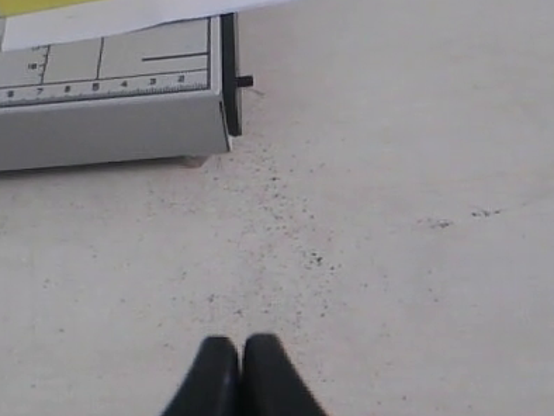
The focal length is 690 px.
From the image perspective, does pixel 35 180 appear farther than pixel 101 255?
Yes

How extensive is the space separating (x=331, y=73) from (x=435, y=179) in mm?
67

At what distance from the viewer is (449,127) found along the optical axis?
0.868ft

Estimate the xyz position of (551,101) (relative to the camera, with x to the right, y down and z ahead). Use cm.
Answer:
(10.3, -4.0, 26.8)

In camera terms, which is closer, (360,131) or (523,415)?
(523,415)

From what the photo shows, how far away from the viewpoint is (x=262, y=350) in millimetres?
110

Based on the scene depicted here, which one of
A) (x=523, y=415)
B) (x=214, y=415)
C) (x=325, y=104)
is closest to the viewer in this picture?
(x=214, y=415)

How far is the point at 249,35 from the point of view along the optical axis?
304 mm

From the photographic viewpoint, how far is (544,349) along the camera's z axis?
0.211 metres

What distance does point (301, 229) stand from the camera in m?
0.242

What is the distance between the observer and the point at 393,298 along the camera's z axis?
0.736 feet

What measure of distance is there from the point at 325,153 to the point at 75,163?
3.71 inches

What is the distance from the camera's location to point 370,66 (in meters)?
0.287

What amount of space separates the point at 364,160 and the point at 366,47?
0.062m

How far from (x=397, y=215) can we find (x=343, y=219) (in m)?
0.018

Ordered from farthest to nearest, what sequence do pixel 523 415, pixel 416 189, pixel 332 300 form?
pixel 416 189, pixel 332 300, pixel 523 415

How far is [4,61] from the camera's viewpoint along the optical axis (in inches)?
9.81

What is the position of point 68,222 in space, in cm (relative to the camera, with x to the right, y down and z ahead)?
(-7.7, 0.5, 25.2)

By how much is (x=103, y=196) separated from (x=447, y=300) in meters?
0.129

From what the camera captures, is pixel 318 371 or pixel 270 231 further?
pixel 270 231

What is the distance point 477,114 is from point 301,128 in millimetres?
66

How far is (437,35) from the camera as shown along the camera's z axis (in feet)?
0.965

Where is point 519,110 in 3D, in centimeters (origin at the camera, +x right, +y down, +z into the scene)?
(9.1, -3.7, 26.6)
